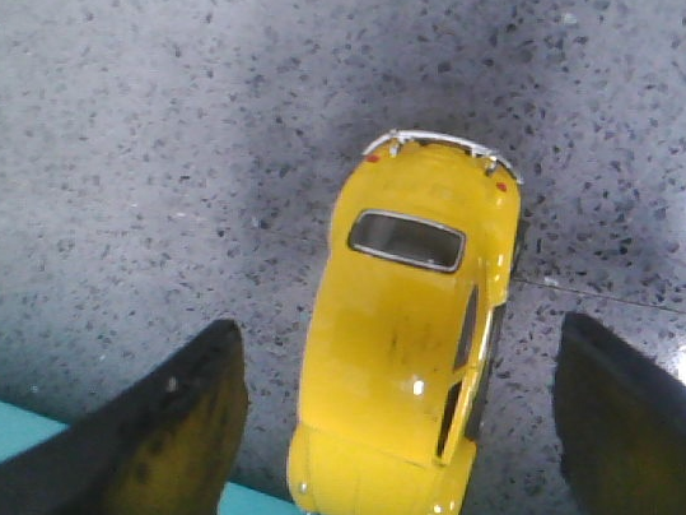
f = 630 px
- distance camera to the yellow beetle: 13 cm.
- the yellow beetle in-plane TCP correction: 1 cm to the right / 2 cm up.
